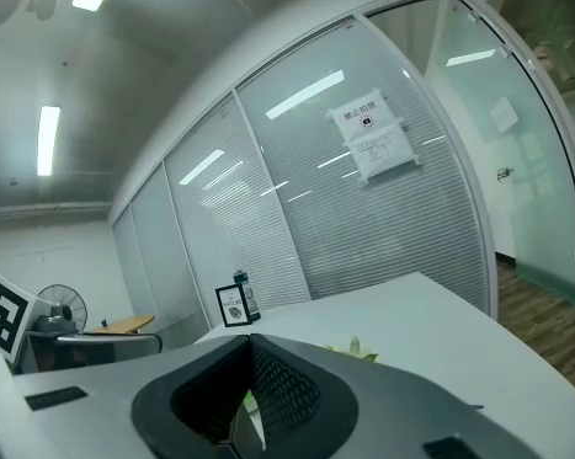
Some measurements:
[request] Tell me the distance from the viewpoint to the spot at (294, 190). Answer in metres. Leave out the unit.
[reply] 1.211
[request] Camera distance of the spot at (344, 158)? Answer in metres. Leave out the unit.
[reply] 1.076
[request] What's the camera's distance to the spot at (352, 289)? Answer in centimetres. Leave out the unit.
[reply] 109.8
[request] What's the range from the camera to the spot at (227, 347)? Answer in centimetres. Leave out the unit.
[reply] 8.1
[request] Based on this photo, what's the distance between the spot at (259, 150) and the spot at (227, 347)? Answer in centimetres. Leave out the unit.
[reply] 136.4
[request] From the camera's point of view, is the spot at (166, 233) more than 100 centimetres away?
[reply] yes
